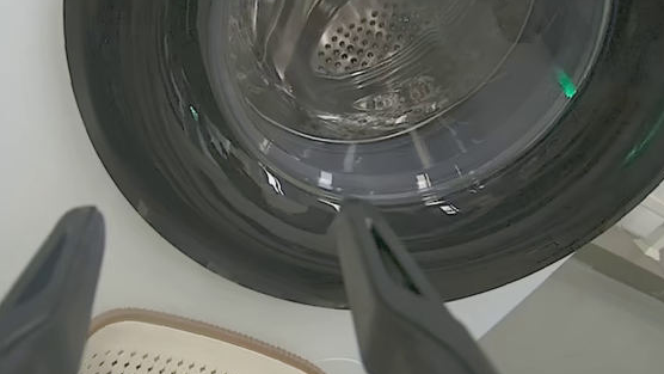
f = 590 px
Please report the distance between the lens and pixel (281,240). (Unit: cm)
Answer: Approximately 49.6 centimetres
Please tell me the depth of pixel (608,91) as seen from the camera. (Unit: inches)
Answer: Approximately 18.8 inches
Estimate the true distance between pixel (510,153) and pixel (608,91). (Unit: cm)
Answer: Approximately 8.8 centimetres
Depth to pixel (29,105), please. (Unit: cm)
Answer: Approximately 40.6 centimetres
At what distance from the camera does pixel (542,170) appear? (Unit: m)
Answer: Approximately 0.513 metres
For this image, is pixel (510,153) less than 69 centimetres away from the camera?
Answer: Yes
